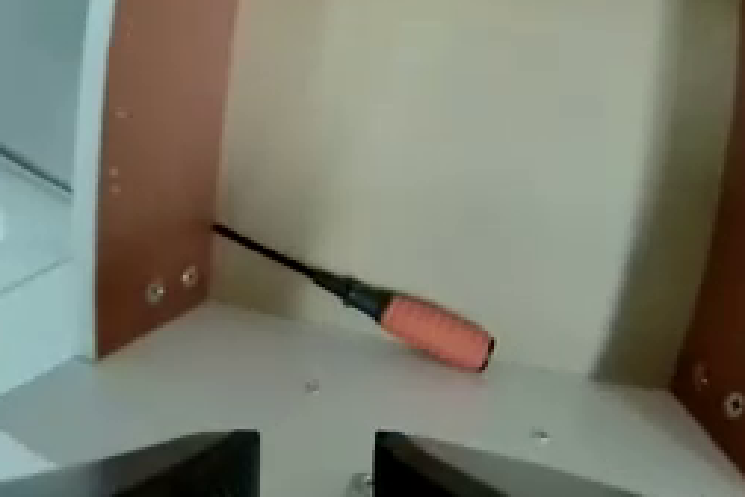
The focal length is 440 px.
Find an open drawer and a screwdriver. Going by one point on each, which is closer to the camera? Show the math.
Open drawer: pixel (161, 16), depth ≈ 18.0 cm
Screwdriver: pixel (368, 300), depth ≈ 22.1 cm
Comparison: 18.0 < 22.1
Answer: open drawer
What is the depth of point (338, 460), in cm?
13.8
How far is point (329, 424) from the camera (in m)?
0.156
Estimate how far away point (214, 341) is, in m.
0.207
